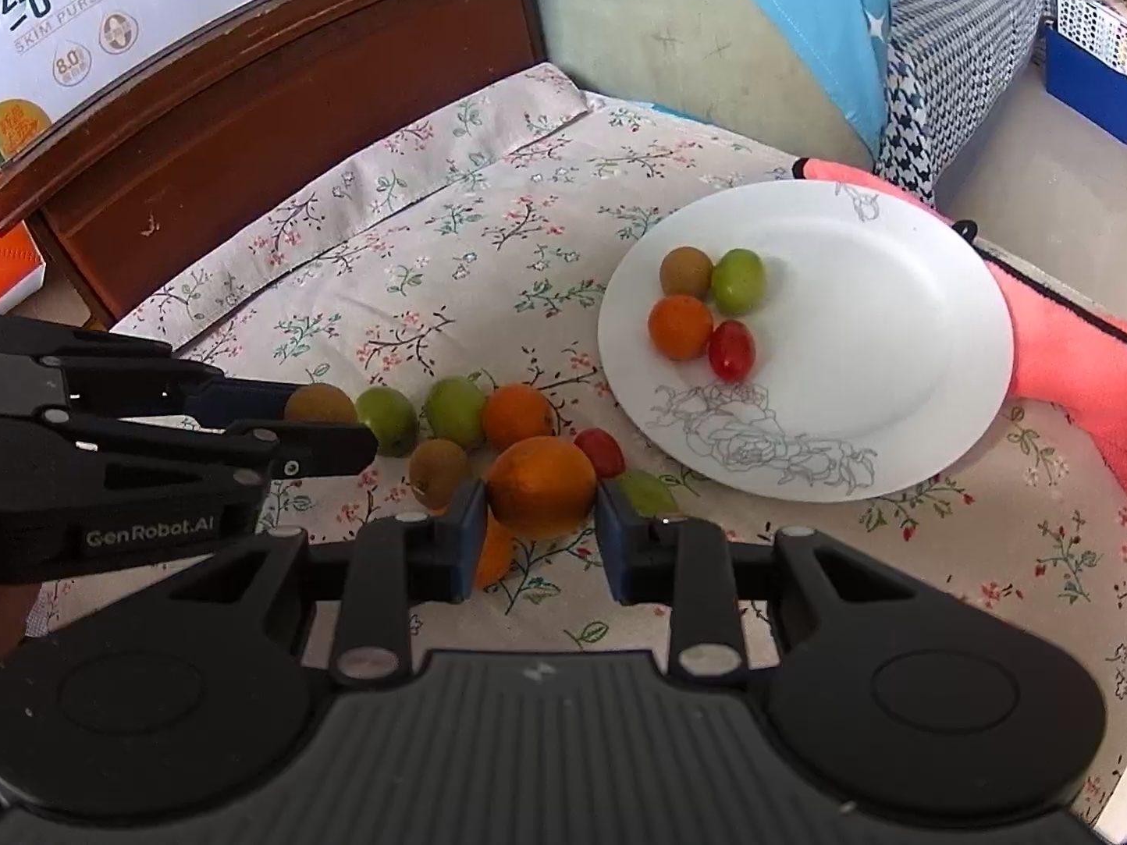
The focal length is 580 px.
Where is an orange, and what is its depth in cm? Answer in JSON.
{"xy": [543, 484], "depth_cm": 13.6}
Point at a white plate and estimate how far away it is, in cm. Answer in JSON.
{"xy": [881, 321], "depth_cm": 24.9}
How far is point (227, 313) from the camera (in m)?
0.386
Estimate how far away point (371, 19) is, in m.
0.383
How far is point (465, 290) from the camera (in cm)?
33.7
